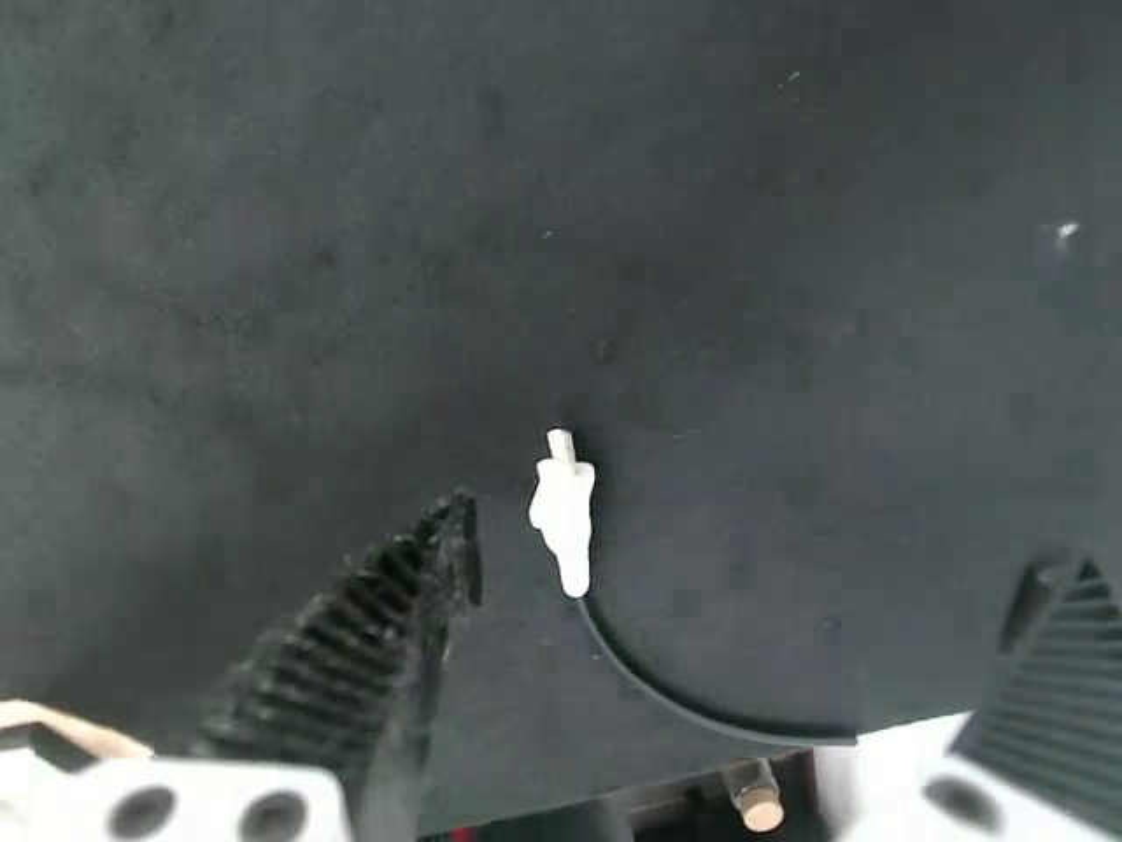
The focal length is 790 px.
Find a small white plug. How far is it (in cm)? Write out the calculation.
Pixel: (563, 499)
Opposite edges: (529, 511), (589, 514)
Size in the image = sqrt((589 - 529)^2 + (514 - 511)^2) = 60 px
Actual size ≈ 1.7 cm
Distance = focal length * actual size / size in the image = 790 * 1.7 / 60 = 22.4 cm
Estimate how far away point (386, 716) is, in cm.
8.8
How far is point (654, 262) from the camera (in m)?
0.203
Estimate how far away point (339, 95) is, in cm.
18.5
